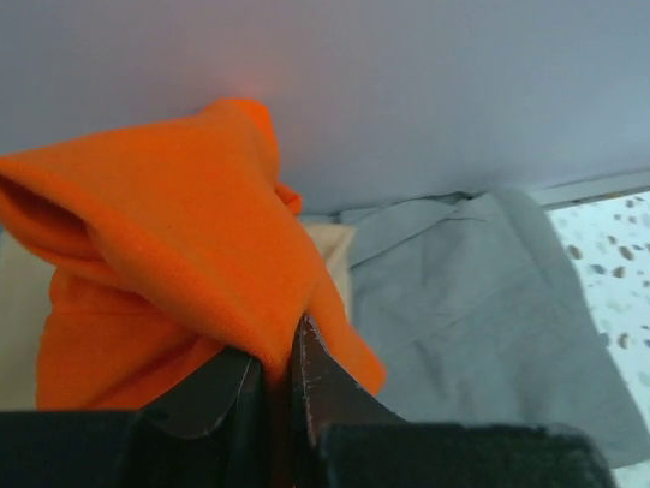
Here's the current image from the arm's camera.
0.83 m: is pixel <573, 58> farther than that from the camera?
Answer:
no
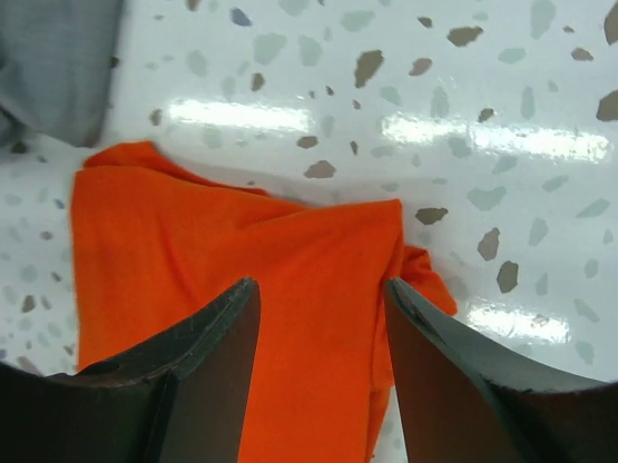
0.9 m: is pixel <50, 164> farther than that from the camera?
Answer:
no
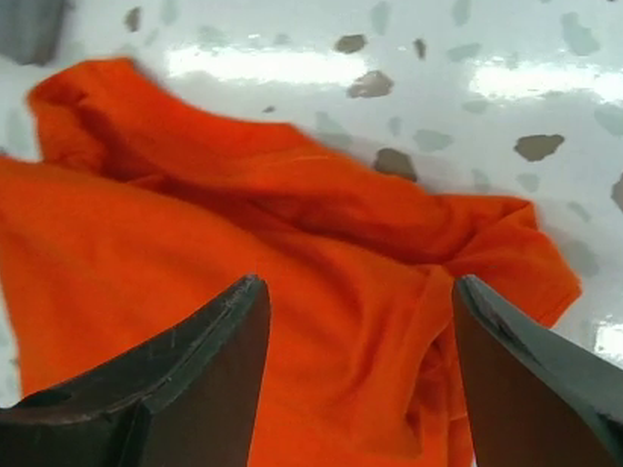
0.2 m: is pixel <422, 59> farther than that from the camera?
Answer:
yes
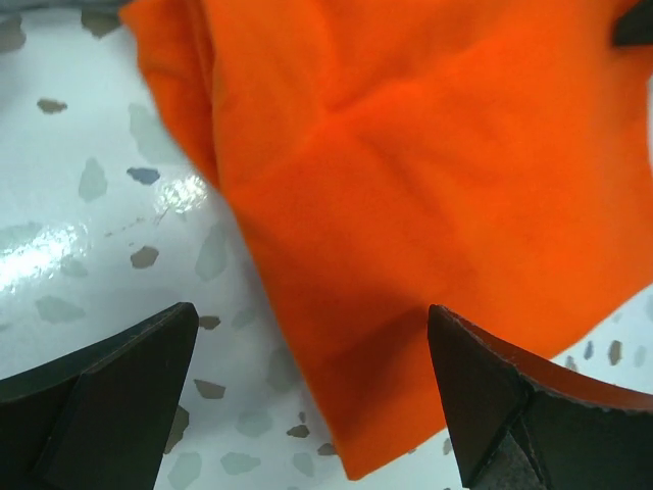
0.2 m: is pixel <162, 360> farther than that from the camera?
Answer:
no
